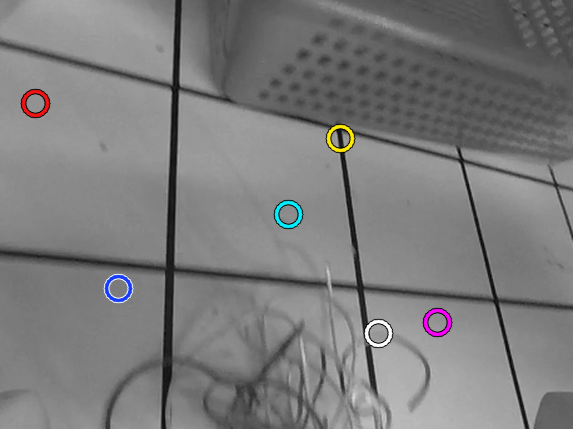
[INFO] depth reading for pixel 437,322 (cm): 27.0
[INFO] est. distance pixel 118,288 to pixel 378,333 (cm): 12.9
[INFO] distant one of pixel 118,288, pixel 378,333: pixel 378,333
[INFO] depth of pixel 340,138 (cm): 29.7
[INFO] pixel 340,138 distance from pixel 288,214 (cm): 6.9
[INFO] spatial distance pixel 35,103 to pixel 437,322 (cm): 22.8
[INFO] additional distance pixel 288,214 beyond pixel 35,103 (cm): 3.7
